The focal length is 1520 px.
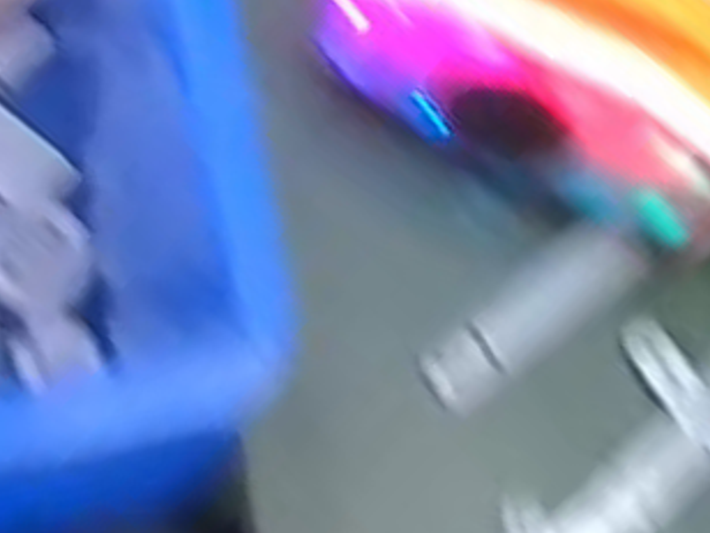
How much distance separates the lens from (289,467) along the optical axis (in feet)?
1.65

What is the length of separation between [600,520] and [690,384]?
0.06 meters

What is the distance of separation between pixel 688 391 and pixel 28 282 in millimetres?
344

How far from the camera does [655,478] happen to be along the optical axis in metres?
0.52

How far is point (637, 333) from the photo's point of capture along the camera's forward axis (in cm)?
53.3

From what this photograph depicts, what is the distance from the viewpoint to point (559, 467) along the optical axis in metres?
0.52

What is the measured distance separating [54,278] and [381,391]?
0.28 m

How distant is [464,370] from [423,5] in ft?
0.40

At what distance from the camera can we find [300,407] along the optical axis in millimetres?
508

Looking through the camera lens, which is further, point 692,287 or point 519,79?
point 692,287

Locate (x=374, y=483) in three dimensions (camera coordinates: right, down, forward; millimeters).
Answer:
(6, 71, 508)

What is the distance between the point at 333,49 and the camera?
0.53 m

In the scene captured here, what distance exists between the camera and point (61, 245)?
0.74 meters

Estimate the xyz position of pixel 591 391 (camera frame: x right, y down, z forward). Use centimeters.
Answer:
(7.8, 4.2, 52.5)

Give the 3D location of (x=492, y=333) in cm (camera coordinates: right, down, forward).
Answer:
(4.6, 2.3, 52.7)

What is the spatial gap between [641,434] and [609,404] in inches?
0.56

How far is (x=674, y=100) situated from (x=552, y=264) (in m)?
0.09

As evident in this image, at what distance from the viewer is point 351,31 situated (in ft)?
1.70

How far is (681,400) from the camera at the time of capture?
528 mm
